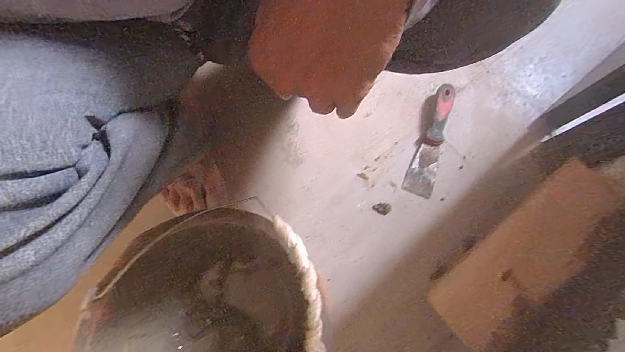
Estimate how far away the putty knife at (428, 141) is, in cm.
50.0
